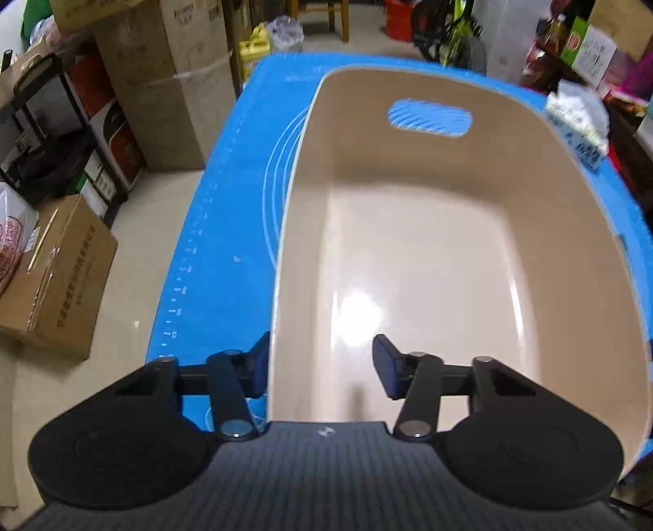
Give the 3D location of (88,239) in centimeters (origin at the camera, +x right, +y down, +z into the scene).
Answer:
(-67.4, -7.7, 65.8)

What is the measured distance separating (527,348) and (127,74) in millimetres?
1061

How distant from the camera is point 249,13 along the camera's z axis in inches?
44.86

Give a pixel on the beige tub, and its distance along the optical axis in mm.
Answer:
[580, 229], 173 mm

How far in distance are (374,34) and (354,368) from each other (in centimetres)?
235.0

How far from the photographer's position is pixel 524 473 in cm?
3.8

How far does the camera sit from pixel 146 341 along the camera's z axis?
26.47 inches

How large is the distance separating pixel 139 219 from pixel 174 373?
1001mm

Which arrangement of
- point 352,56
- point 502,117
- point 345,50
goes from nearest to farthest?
1. point 502,117
2. point 352,56
3. point 345,50

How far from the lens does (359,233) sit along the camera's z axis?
276mm

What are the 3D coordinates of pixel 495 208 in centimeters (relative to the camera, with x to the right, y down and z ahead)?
(17.8, -6.3, 28.8)

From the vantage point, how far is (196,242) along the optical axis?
0.885 ft

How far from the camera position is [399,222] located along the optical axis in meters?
0.284

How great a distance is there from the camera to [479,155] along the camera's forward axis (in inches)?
10.73

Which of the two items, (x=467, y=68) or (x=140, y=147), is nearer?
(x=467, y=68)

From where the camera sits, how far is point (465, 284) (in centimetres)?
25.2

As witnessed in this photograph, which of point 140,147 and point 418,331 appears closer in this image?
point 418,331

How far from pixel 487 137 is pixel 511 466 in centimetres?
29.8
